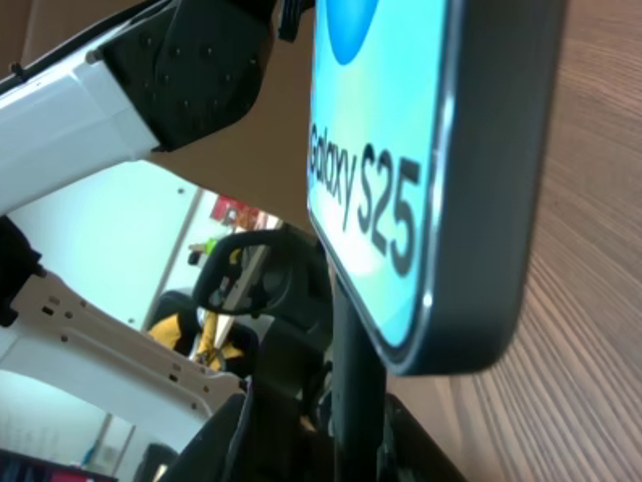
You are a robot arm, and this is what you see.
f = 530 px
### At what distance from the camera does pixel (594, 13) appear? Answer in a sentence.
I'd estimate 448mm.

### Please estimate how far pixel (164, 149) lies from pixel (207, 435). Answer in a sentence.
My estimate is 199mm.

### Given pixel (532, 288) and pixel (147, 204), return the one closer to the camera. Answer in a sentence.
Pixel (532, 288) is in front.

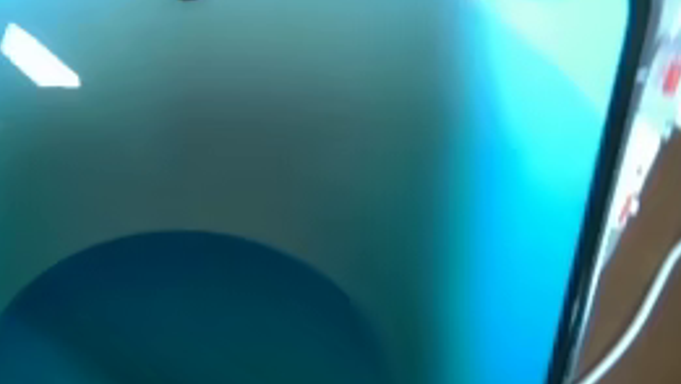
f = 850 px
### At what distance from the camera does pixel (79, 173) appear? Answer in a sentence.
I'd estimate 65mm.

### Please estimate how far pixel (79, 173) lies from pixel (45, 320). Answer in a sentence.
My estimate is 13mm.

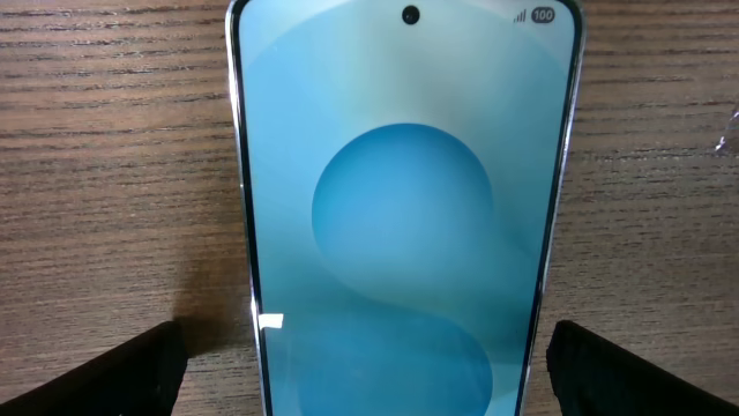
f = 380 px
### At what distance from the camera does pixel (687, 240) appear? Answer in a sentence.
I'd estimate 101mm.

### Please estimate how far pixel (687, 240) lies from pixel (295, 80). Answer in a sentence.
My estimate is 111mm.

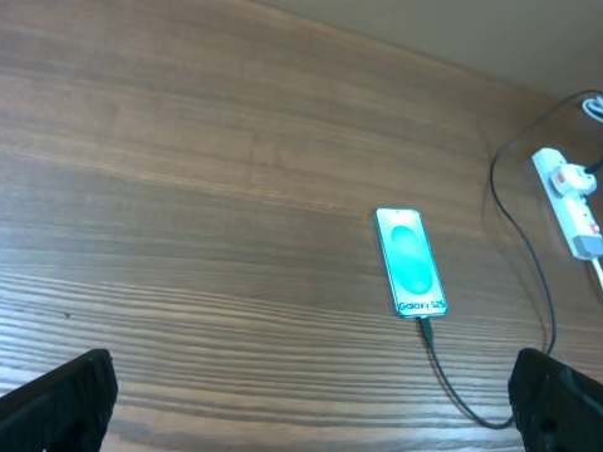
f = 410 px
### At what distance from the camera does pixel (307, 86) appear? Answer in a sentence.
I'd estimate 608mm.

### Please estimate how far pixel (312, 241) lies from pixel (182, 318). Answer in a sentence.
My estimate is 169mm.

